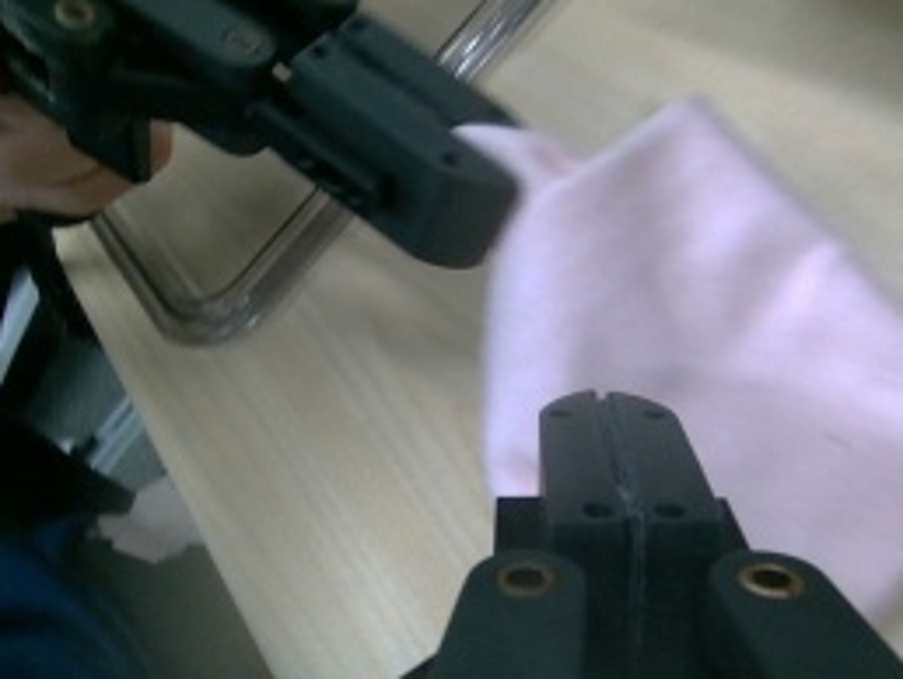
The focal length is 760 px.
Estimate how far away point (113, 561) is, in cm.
29.6
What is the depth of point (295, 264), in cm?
21.2
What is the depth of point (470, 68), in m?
0.208
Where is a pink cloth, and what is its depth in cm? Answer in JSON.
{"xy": [810, 442], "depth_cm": 10.0}
